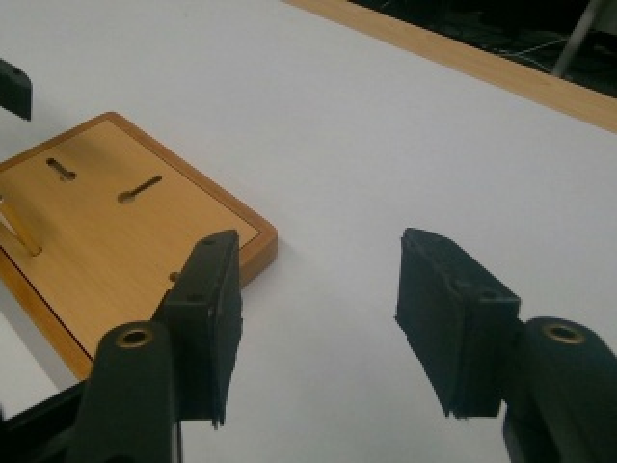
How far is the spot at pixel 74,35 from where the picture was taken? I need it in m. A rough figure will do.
It's roughly 0.41 m from the lens.
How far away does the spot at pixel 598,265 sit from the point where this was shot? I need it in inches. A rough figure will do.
Estimated at 10 in.
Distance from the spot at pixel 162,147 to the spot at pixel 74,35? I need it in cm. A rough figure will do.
~24 cm
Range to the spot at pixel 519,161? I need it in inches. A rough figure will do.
About 12 in.
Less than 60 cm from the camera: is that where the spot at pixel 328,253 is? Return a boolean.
true
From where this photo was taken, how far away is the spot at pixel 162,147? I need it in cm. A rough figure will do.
Close to 27 cm.
